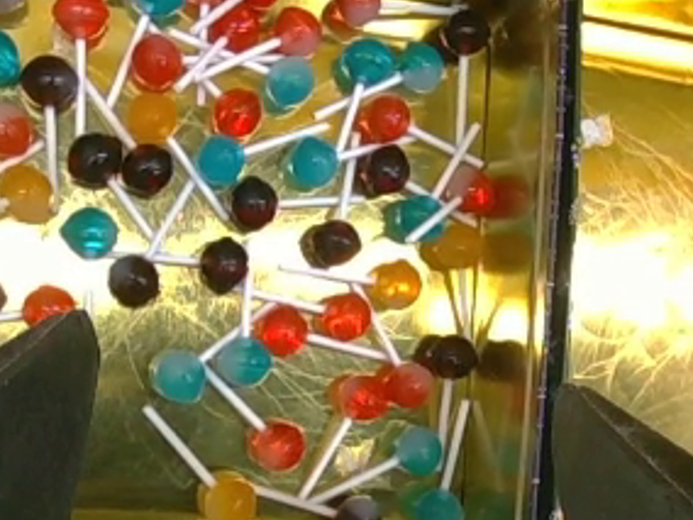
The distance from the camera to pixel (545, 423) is 258 millimetres.
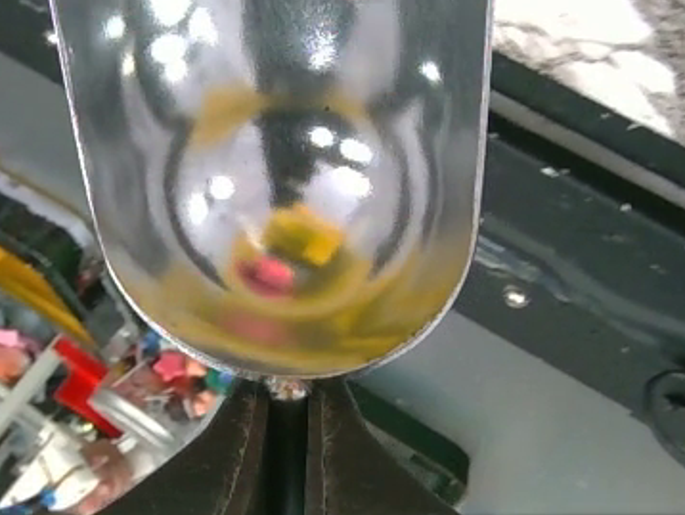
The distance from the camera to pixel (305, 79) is 112 millimetres.
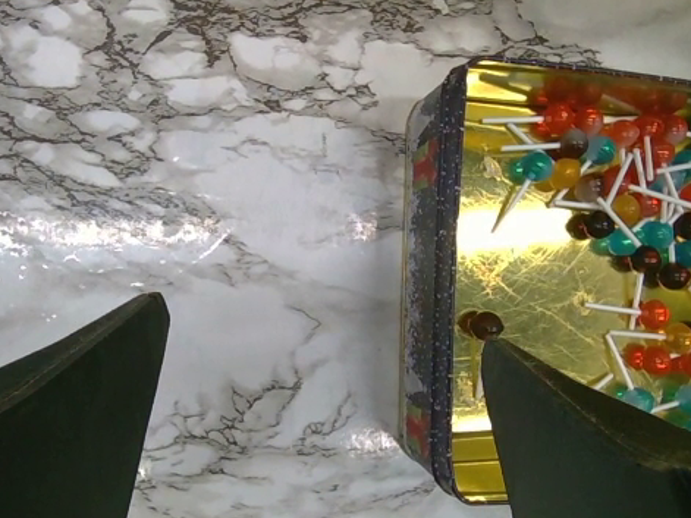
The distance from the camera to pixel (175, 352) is 244 millimetres.
